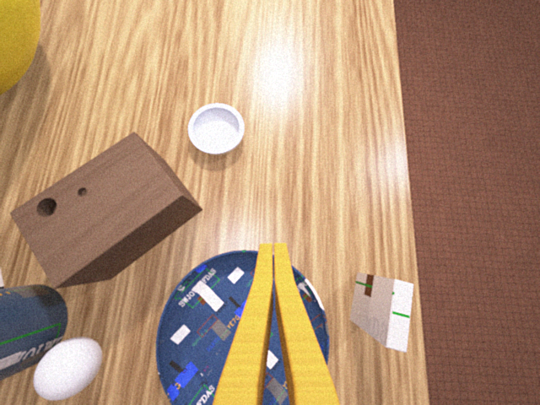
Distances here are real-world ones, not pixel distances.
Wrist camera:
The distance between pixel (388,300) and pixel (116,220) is 19.9 cm.
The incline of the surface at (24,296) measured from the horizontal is 90°.
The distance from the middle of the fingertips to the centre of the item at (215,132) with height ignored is 13.9 cm.
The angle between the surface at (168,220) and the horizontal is 90°.
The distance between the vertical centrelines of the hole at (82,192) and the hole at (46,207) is 2.6 cm.
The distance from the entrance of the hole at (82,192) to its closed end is 0.4 cm.
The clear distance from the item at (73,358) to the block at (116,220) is 4.3 cm.
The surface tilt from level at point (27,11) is 67°.
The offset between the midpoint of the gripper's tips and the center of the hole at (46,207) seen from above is 16.8 cm.
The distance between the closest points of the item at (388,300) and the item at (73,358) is 20.9 cm.
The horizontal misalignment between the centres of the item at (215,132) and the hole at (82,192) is 11.7 cm.
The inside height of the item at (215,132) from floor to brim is 1.0 cm.
